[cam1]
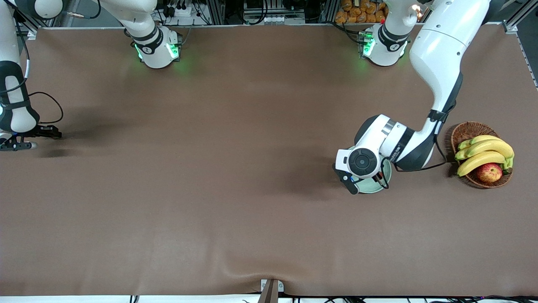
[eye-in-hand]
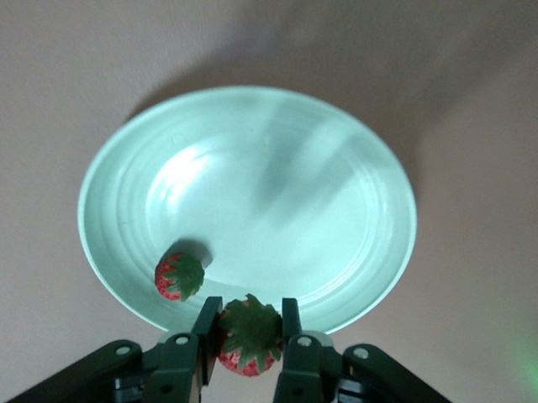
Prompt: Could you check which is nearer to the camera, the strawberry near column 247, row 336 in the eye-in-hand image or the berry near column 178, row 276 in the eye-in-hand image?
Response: The strawberry.

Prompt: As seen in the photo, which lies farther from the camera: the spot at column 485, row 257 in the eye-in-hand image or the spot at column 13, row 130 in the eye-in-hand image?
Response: The spot at column 485, row 257 in the eye-in-hand image.

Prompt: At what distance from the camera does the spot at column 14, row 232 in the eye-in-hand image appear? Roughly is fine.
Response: 22 cm.

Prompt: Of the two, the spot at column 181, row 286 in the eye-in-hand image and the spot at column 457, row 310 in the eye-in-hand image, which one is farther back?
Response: The spot at column 457, row 310 in the eye-in-hand image.

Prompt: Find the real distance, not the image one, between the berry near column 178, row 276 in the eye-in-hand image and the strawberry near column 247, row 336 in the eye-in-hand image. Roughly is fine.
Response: 9 cm.

